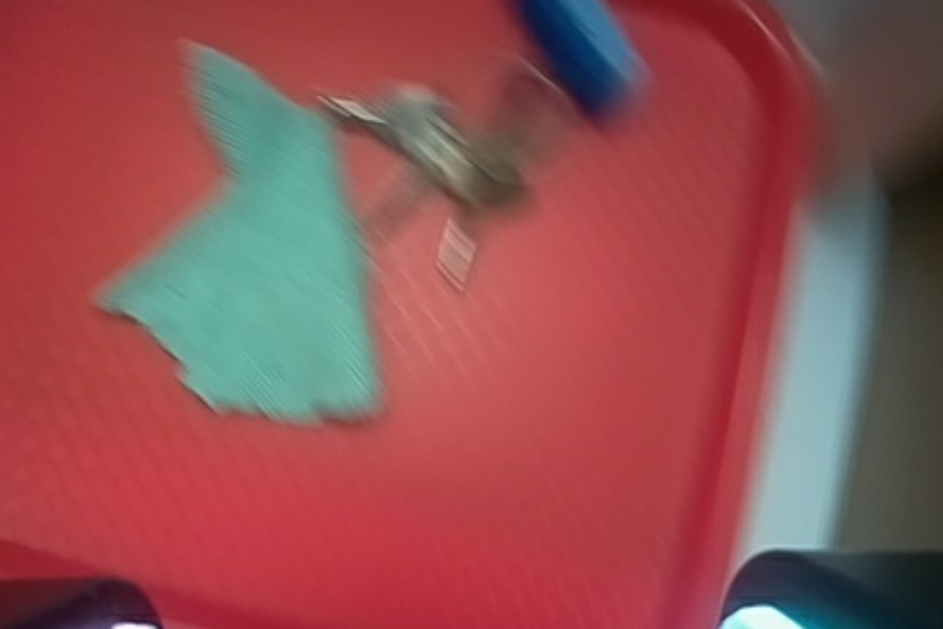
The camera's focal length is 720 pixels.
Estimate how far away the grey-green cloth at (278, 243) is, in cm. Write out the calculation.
Physical size ≈ 12.2 cm
Edges: (218, 408), (324, 121)
Size in the image = √((324 − 218)² + (408 − 121)²) = 306 px
Distance = focal length × physical size / size in the image = 720 × 12.2 / 306 = 28.7 cm
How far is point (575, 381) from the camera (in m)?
0.290
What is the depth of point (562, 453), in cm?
28.7
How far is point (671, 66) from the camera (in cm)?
30.6
